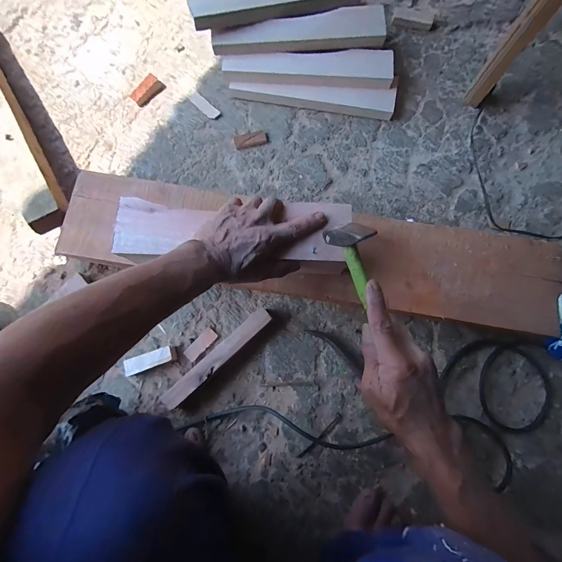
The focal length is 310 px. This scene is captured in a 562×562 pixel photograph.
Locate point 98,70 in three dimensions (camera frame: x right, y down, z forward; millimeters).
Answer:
(-386, -445, 651)

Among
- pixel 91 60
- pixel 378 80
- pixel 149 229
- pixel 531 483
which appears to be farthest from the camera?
pixel 91 60

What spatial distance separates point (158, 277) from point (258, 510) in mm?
419

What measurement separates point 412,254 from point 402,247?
1.9 centimetres

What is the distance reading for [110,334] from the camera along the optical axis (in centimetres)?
25.2

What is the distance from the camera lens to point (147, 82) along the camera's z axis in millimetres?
624

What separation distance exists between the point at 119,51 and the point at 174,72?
0.134 meters

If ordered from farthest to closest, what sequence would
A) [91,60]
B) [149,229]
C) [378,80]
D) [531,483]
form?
1. [91,60]
2. [378,80]
3. [531,483]
4. [149,229]

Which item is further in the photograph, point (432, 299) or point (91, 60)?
point (91, 60)

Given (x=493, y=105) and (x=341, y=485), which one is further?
(x=493, y=105)

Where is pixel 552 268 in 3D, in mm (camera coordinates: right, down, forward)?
(424, -20, 480)

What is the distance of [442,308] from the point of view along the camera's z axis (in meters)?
0.481

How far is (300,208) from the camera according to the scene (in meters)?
0.432

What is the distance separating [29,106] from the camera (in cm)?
64.1

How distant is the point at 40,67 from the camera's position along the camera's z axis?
654 mm

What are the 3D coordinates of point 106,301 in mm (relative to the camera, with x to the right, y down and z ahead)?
(-145, 17, 257)

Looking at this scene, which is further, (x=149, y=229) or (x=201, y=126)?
(x=201, y=126)

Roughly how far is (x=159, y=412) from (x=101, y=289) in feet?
1.148

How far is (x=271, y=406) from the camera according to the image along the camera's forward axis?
533 millimetres

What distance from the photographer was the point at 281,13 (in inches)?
23.03

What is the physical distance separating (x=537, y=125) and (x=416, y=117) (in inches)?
9.38

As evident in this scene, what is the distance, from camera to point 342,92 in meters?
0.616

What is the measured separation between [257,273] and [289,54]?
0.494 meters
